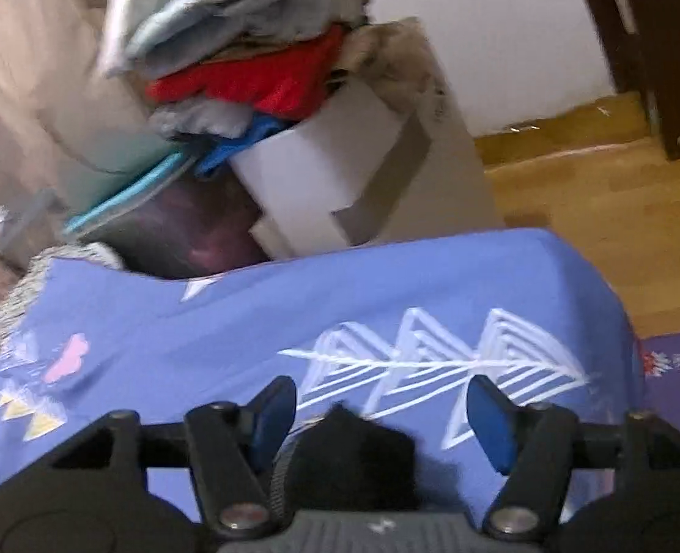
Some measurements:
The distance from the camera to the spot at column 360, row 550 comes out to 5.0 cm.
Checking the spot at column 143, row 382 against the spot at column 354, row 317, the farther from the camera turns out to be the spot at column 143, row 382.
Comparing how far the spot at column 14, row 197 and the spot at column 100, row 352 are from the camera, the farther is the spot at column 14, row 197.
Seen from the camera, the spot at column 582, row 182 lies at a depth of 117.9 cm.
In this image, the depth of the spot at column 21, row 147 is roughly 55.0 cm.
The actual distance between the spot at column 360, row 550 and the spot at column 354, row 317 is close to 32.8 cm.
